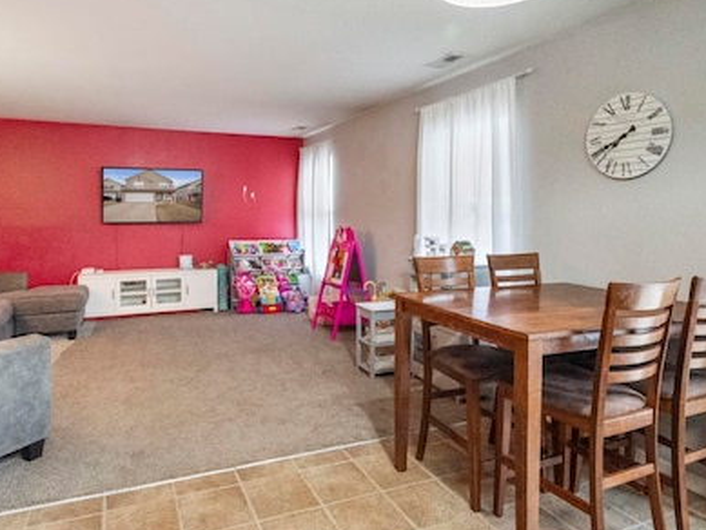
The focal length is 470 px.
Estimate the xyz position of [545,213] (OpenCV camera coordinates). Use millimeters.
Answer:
(1179, -334, 3072)

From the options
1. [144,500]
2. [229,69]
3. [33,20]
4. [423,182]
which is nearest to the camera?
[144,500]

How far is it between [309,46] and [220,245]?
3.81 meters

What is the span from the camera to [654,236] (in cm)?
251

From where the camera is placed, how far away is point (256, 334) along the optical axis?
4789mm

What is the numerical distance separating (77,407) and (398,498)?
2.09 meters

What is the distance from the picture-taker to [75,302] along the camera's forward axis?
4.38m

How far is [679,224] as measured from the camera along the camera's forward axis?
2.40 metres

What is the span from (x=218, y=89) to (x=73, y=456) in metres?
3.07

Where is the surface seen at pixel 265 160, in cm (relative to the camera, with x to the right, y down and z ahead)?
(-127, -149, 648)

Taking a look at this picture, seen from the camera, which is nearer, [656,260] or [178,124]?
[656,260]

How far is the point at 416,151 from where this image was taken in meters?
4.30

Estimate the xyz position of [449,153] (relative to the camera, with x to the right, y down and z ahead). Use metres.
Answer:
(0.74, -0.90, 3.81)

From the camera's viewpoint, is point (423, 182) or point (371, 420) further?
point (423, 182)

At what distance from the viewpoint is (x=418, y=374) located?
12.2 ft

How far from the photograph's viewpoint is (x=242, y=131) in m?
6.04

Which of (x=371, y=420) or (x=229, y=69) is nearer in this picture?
(x=371, y=420)

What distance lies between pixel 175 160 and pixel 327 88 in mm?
2795

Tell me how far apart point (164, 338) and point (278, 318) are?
142 centimetres

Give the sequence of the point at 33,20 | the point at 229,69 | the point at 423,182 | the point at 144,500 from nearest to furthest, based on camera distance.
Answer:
the point at 144,500 → the point at 33,20 → the point at 229,69 → the point at 423,182

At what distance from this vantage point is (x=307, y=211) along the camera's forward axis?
250 inches

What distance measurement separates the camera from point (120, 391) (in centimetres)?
317

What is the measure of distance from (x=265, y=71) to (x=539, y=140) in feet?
6.76
